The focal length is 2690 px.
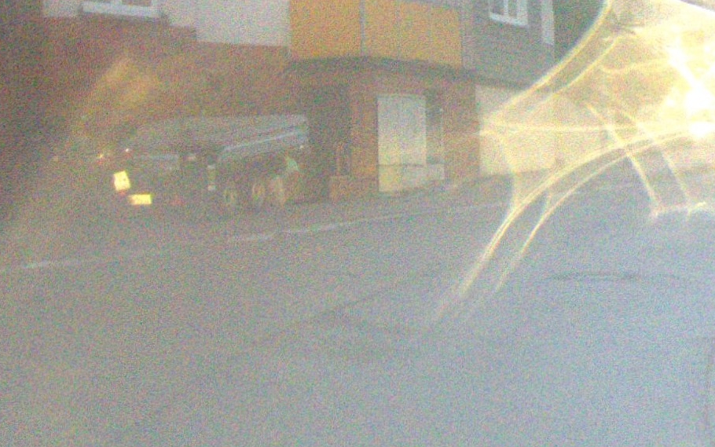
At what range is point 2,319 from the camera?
16724 mm

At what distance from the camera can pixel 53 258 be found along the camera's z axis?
2288 cm

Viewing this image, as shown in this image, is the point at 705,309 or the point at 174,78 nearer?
the point at 705,309

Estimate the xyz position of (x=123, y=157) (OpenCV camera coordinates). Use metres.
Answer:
(-2.58, -0.72, 29.68)

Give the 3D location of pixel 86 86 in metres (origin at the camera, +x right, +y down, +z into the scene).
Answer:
(-3.34, -1.67, 33.09)

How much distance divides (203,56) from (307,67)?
448 centimetres

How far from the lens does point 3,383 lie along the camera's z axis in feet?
43.3

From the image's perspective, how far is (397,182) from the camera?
38.1 m

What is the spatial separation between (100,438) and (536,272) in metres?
9.68

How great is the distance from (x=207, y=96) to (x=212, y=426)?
23277mm

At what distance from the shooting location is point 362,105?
3899 cm

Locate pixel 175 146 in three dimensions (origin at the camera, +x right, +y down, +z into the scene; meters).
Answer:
(-2.12, -0.89, 31.44)

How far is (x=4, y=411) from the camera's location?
40.1 ft

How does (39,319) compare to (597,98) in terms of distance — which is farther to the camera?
(597,98)

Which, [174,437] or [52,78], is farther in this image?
[52,78]

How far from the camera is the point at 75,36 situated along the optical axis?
32.9m

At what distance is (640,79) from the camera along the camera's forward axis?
4764cm

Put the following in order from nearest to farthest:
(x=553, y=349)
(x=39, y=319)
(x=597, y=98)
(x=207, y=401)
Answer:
(x=207, y=401) < (x=553, y=349) < (x=39, y=319) < (x=597, y=98)

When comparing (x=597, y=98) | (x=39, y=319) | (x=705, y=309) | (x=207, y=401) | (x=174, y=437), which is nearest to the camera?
(x=174, y=437)

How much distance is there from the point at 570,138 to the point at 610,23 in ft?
46.3

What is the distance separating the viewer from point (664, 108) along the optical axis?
184 ft

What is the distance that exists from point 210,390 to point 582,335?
383 cm

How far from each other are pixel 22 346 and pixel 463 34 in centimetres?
2694
